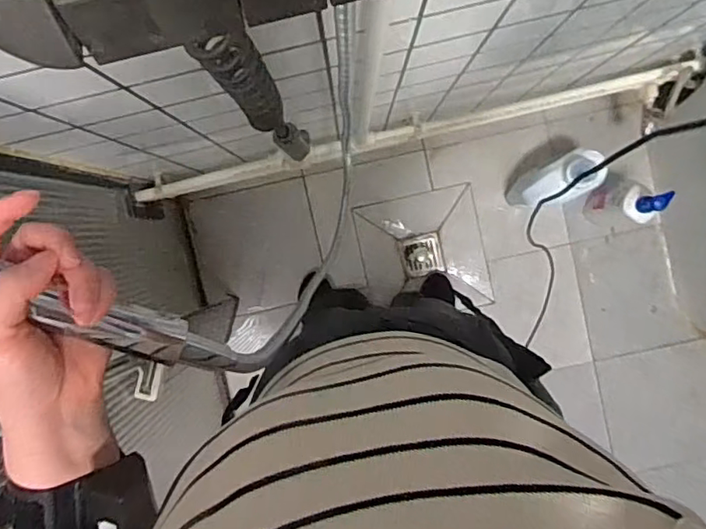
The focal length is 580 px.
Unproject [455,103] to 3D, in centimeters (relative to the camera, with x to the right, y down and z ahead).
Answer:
(19.9, -31.3, 112.8)

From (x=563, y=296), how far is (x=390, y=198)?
0.47 meters

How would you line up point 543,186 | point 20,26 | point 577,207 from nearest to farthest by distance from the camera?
point 20,26 → point 543,186 → point 577,207

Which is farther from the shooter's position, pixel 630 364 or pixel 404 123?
pixel 630 364

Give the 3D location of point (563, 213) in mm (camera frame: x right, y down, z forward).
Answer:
(487, -118, 1348)

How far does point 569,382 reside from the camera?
4.515 ft

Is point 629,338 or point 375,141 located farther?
point 629,338

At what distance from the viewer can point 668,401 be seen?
1.35 m

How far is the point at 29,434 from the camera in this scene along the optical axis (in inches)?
12.14

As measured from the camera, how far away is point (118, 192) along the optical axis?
985 millimetres

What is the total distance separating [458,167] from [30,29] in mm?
1235

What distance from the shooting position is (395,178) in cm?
135.0

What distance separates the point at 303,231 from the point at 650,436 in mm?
928

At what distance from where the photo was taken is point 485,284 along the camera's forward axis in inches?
53.44

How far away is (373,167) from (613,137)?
544mm

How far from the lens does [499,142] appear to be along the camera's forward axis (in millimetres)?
1332

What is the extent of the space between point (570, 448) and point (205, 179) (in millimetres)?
921

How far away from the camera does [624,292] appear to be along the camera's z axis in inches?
53.73

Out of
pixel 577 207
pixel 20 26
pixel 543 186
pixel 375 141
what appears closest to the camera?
pixel 20 26

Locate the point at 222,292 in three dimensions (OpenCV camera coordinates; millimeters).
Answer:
(-300, 65, 1328)

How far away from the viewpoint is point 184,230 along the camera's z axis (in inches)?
51.03

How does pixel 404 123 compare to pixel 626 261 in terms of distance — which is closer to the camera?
pixel 404 123

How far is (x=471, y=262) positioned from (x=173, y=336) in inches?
42.76
